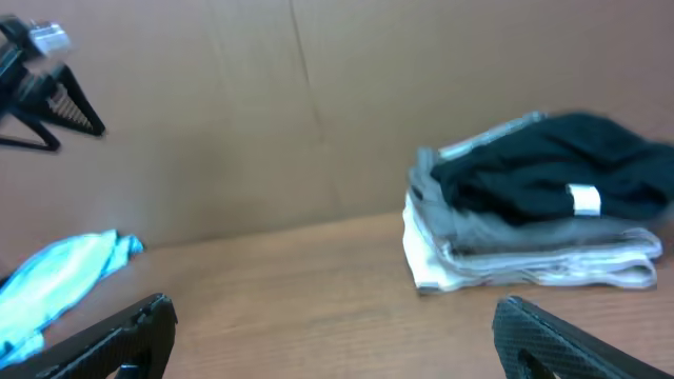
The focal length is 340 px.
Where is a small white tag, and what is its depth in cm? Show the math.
Pixel: (583, 193)
Edges: (574, 200), (600, 200)
Size in pixels = 600 - 574 = 26 px
Physical size ≈ 2.8 cm
Depth = focal length × physical size / size in pixels = 340 × 2.8 / 26 = 36.6 cm
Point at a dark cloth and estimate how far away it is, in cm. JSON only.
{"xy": [574, 148], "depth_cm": 43.7}
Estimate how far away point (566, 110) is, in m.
0.57
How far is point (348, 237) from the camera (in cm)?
59.1
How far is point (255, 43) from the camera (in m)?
0.58
